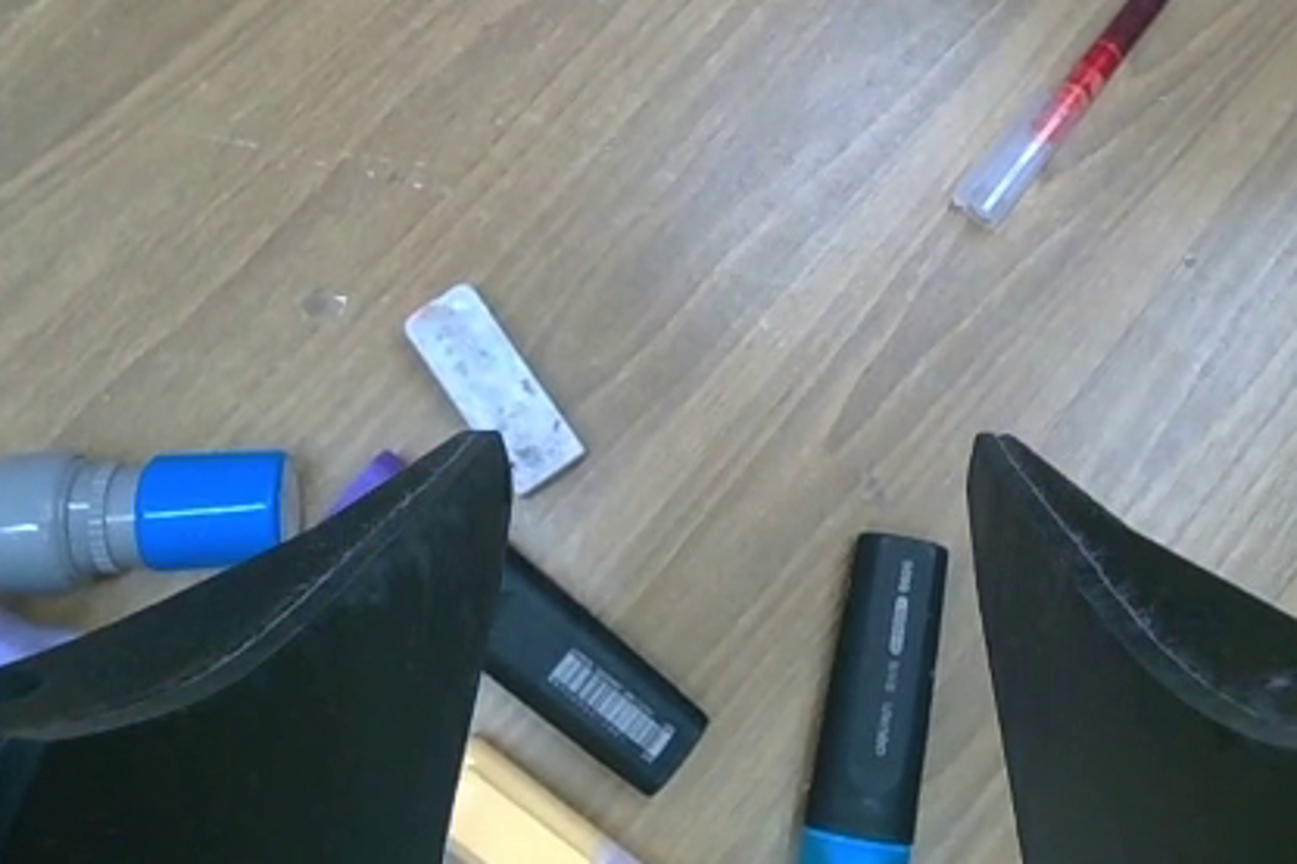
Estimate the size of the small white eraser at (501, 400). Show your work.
True size: about 5.3 cm
Opposite edges: (433, 303), (553, 474)
Size in the image = sqrt((553 - 433)^2 + (474 - 303)^2) = 209 px
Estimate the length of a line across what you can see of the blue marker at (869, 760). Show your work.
True size: about 2.5 cm
Opposite edges: (818, 752), (920, 768)
Size in the image = sqrt((920 - 818)^2 + (768 - 752)^2) = 103 px
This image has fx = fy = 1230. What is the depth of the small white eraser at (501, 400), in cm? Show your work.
Depth = focal length * true size / size in the image = 1230 * 5.3 / 209 = 31.2 cm
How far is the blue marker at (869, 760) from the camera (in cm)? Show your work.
Depth = focal length * true size / size in the image = 1230 * 2.5 / 103 = 29.9 cm
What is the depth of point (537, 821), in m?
0.282
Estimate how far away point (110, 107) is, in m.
0.323
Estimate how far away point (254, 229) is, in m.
0.321
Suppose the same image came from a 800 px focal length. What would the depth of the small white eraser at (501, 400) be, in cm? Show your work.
Depth = focal length * true size / size in the image = 800 * 5.3 / 209 = 20.3 cm
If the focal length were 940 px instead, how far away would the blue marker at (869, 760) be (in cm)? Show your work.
Depth = focal length * true size / size in the image = 940 * 2.5 / 103 = 22.8 cm
